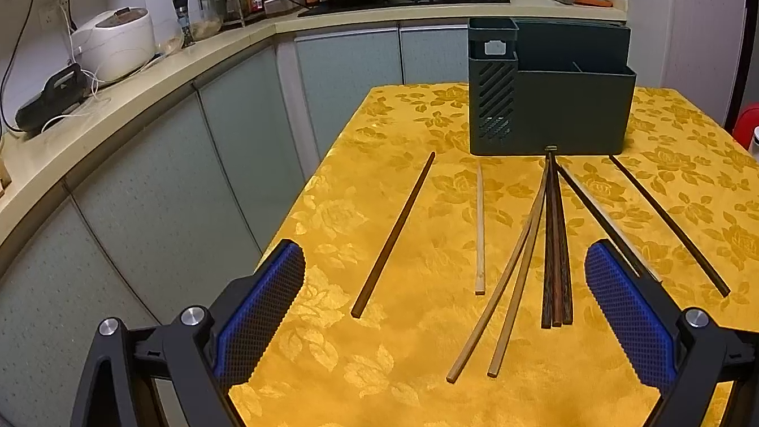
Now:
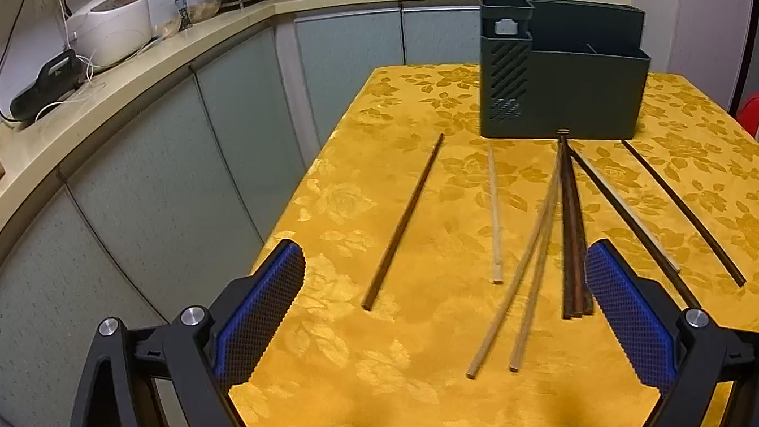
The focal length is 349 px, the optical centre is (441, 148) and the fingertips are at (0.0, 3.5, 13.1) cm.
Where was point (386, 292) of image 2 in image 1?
[375, 302]
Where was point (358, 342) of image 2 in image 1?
[347, 347]
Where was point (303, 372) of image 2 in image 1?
[295, 374]
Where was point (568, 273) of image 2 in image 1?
[549, 285]
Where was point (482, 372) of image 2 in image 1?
[462, 378]
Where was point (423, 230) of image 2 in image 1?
[412, 245]
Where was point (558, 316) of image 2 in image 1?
[537, 326]
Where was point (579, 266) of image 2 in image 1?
[560, 278]
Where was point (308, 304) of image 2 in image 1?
[301, 312]
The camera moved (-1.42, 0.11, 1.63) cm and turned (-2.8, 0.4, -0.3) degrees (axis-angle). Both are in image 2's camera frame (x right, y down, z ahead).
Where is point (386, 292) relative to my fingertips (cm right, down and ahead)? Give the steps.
Match in image 1: (375, 302)
Lens distortion: too large to triangulate
Estimated depth ≈ 24.8 cm
Right of the camera ≈ -4.2 cm
Down from the camera ≈ 11.0 cm
From the fingertips = (right, down, depth) - fingertips = (-4.2, 11.0, 24.8) - (0.0, 3.5, 13.1) = (-4.2, 7.5, 11.7) cm
If I closed now, would that point be between the fingertips? no
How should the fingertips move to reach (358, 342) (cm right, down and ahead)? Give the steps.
Match in image 1: (347, 347)
Lens distortion: too large to triangulate
Estimated depth ≈ 21.0 cm
Right of the camera ≈ -5.8 cm
Down from the camera ≈ 13.5 cm
From the fingertips = (right, down, depth) - fingertips = (-5.8, 13.5, 21.0) - (0.0, 3.5, 13.1) = (-5.8, 10.0, 7.9) cm
If I closed now, would that point be between the fingertips? no
